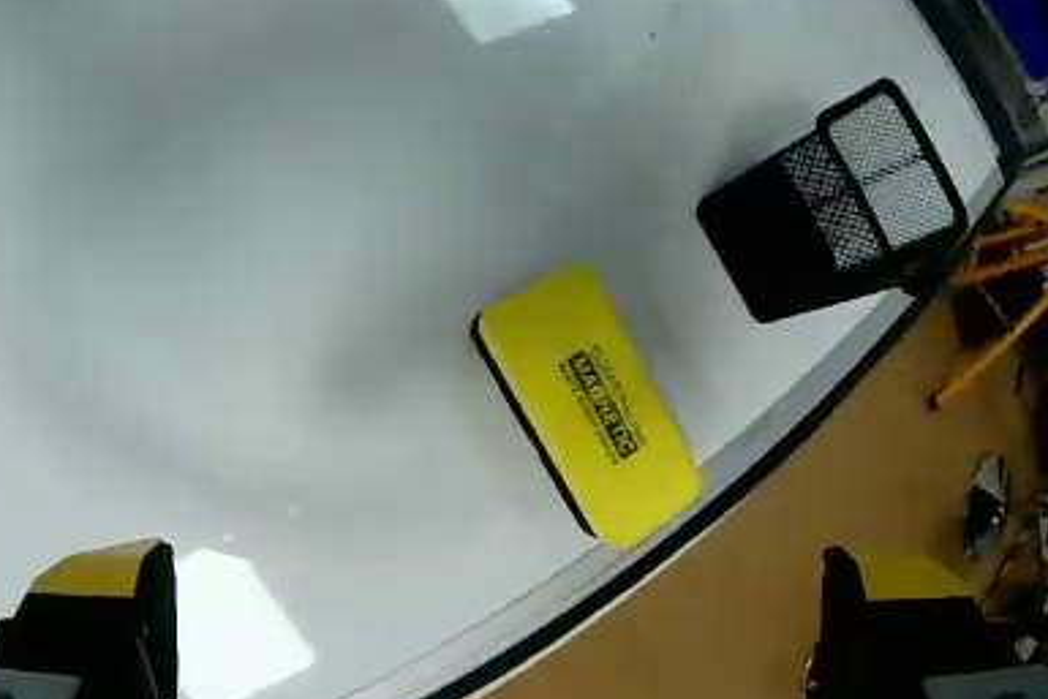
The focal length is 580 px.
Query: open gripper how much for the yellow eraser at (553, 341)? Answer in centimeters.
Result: 5 cm
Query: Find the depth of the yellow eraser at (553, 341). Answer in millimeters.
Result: 216 mm
